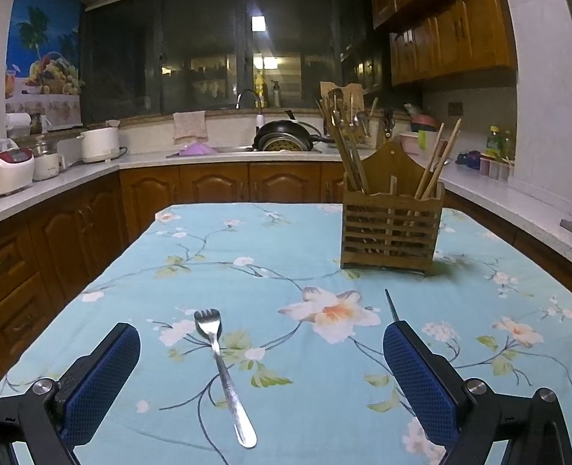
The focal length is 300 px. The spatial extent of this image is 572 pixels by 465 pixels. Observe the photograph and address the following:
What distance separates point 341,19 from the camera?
1765mm

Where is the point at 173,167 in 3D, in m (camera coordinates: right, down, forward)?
(-0.557, -0.329, 1.395)

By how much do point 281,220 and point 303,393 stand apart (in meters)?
0.435

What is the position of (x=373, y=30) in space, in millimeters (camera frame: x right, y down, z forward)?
(692, -1505, 1792)

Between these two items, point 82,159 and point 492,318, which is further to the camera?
point 82,159

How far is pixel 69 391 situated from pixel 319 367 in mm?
227

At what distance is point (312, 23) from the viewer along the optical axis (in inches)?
69.98

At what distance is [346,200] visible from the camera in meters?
0.402

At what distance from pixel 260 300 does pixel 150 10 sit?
7.983ft

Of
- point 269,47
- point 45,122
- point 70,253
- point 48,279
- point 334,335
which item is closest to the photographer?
point 334,335

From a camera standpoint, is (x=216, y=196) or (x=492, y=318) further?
(x=216, y=196)

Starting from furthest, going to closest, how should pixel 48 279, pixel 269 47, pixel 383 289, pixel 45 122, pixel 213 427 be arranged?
pixel 269 47 > pixel 45 122 > pixel 48 279 > pixel 383 289 > pixel 213 427

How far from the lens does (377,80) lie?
6.286 ft

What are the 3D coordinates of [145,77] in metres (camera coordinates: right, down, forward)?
(-1.027, -1.178, 1.841)

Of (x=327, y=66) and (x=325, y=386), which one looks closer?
(x=325, y=386)

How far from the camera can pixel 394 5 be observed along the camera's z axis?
1.299 metres

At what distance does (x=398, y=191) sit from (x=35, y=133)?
1.879 meters

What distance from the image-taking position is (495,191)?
0.774m

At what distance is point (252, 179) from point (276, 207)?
76.1 cm

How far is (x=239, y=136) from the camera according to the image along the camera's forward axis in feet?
6.140

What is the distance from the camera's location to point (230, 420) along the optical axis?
0.624 ft

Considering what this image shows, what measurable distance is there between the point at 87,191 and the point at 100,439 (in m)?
1.278

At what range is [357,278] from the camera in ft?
1.334
